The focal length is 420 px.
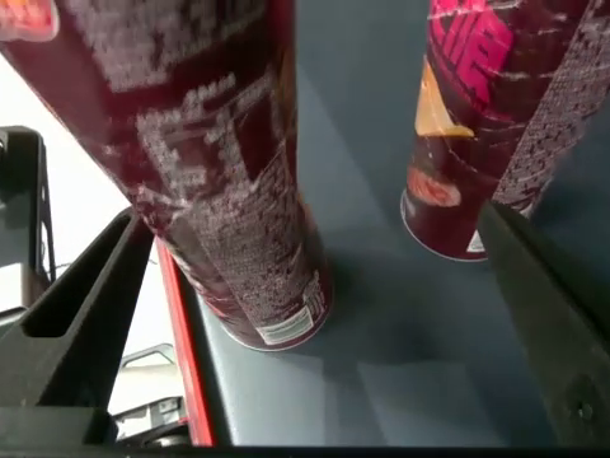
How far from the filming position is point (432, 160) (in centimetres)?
16.3

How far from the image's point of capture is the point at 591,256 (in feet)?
0.68

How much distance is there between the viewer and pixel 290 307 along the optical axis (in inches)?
6.50

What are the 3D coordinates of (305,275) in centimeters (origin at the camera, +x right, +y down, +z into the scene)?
(0.0, 1.8, 16.0)

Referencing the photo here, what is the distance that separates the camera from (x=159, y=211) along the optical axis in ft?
0.34

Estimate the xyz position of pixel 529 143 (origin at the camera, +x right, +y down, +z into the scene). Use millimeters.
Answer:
(72, -28, 138)

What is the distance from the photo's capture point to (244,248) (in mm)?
123

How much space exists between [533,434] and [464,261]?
79 mm

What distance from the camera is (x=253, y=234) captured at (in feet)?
0.39

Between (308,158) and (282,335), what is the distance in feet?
0.38

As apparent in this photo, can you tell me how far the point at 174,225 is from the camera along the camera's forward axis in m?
0.11

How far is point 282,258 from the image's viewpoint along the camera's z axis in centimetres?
13.9

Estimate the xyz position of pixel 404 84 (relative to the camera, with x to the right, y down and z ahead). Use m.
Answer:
(0.065, -0.094, 0.273)

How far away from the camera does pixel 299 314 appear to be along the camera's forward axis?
0.572ft
